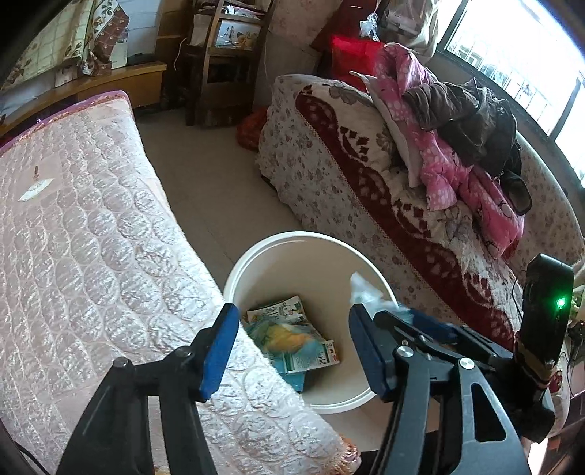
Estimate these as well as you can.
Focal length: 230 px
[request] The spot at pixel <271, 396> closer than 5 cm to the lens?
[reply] no
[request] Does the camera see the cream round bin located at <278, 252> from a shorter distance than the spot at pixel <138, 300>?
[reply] no
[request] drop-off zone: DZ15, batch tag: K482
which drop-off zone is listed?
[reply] the drop-off zone is DZ15.
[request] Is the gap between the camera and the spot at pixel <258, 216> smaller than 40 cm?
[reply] no
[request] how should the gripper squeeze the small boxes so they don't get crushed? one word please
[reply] gently
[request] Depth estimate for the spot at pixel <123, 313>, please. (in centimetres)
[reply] about 12.9 cm
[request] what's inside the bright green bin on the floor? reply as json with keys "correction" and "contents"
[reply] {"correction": "the bin is cream, not bright green", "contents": "small boxes and some clear plastic packaging"}
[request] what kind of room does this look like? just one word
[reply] bedroom
